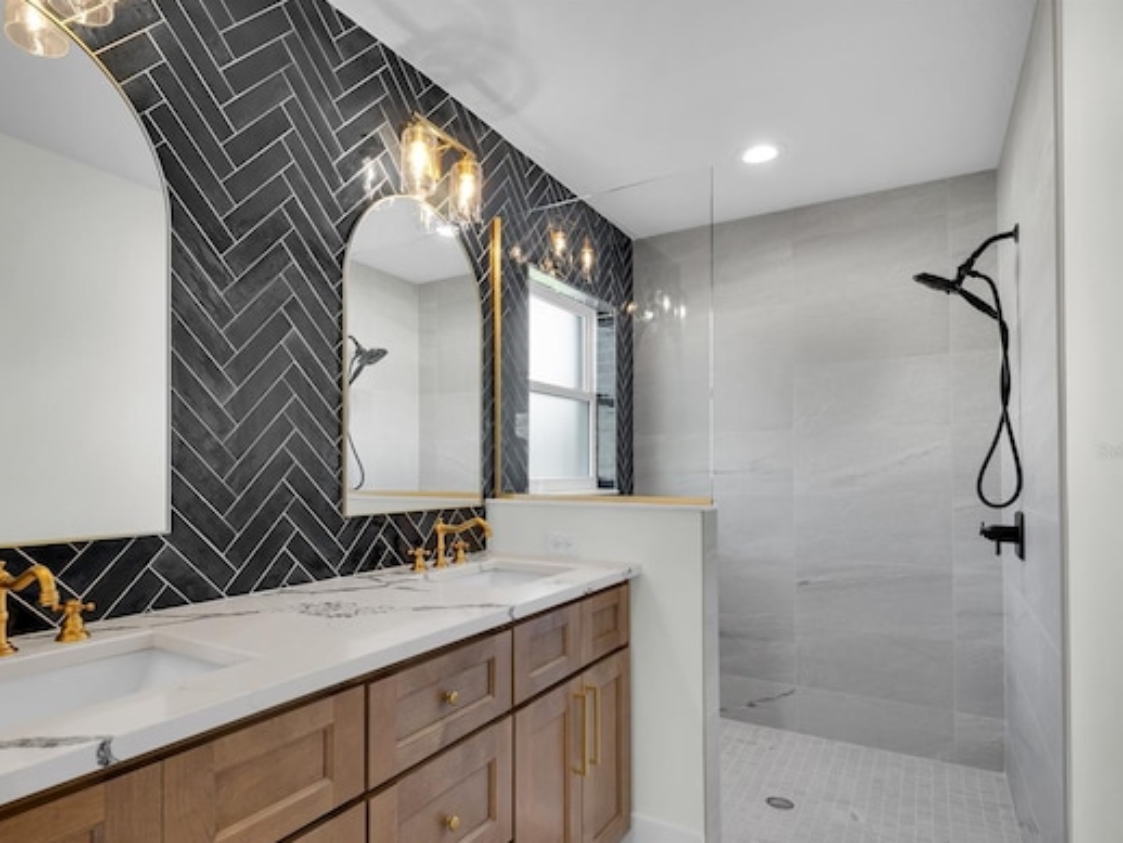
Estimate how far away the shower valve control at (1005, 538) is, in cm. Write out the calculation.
Endpoints: (1020, 511), (1020, 559)
Physical size ≈ 16.9 cm
Apparent size = 559 - 511 = 48 px
Focal length ≈ 660 px
Depth = focal length · physical size / apparent size = 660 · 16.9 / 48 = 232.4 cm
